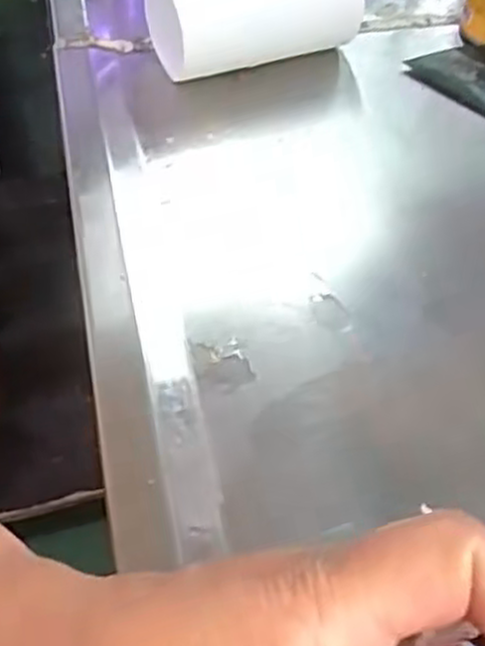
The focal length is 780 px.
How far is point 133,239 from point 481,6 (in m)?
0.310

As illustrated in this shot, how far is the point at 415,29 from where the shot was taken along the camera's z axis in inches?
22.06

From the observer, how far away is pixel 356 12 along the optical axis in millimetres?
503

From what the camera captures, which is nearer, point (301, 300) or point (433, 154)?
point (433, 154)

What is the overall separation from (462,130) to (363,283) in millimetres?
160

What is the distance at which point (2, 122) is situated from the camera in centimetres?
174.9

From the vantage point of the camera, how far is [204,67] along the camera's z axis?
0.498 m

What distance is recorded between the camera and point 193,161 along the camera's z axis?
584mm

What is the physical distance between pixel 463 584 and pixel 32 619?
9.1 cm

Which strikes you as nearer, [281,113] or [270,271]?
[281,113]

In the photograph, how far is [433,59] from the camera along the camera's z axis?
1.717 feet

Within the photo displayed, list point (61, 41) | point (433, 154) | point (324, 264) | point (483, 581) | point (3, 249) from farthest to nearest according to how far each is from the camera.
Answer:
point (3, 249) → point (324, 264) → point (433, 154) → point (61, 41) → point (483, 581)

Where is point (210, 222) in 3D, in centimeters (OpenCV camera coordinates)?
(-2.7, -8.3, 63.2)

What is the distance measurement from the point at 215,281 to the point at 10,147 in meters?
1.270

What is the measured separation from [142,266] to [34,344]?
0.443 metres

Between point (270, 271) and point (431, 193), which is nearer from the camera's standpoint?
point (431, 193)

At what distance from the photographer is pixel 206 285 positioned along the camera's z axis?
0.671 meters

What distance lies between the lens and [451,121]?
55.3cm

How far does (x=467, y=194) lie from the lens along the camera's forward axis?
0.592 m

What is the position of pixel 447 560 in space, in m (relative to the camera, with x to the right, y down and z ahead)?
(0.042, 0.049, 0.171)

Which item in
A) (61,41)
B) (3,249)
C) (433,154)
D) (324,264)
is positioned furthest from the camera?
(3,249)

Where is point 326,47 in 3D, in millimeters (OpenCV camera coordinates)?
(57, -188, 520)

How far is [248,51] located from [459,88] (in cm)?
13.9
